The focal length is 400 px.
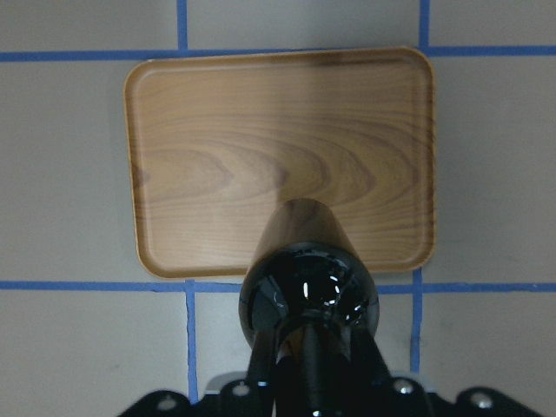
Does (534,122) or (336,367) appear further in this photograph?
(534,122)

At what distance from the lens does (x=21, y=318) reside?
0.44 m

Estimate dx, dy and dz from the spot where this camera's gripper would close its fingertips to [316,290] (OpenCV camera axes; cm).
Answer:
(0.4, -2.2, 1.8)

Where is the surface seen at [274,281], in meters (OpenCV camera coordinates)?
(-0.003, 0.034, 0.184)

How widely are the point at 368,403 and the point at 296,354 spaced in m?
0.03

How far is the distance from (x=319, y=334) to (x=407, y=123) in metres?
0.31

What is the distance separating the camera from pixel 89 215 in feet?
1.41

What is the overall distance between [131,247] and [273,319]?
298 millimetres

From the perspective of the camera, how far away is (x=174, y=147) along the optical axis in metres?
0.42

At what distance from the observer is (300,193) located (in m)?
0.42

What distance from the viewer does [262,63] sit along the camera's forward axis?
0.41 meters

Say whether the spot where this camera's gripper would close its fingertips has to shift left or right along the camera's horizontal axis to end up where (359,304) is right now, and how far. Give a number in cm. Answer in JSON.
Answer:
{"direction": "right", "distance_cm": 2.4}

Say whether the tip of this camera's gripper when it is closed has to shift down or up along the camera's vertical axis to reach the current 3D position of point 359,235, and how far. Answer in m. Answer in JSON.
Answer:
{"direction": "up", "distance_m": 0.029}

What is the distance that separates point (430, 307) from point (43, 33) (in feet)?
1.62

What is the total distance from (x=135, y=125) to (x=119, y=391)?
29.5 cm

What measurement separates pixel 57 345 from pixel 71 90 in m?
0.28

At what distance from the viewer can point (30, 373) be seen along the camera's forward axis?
451 mm

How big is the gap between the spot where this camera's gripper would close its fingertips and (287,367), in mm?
27

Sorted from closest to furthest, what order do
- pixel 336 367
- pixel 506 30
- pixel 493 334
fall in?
pixel 336 367
pixel 506 30
pixel 493 334

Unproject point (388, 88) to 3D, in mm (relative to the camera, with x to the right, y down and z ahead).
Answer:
(108, -120, 404)

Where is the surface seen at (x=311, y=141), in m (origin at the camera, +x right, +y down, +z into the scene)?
(0.030, -0.068, 0.413)

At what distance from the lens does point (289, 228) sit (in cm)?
24.0

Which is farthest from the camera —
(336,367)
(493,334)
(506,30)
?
(493,334)

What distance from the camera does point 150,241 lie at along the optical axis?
42.8 cm

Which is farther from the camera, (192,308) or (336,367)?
(192,308)

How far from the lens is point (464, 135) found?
0.41 m

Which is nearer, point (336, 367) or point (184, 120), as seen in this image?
point (336, 367)
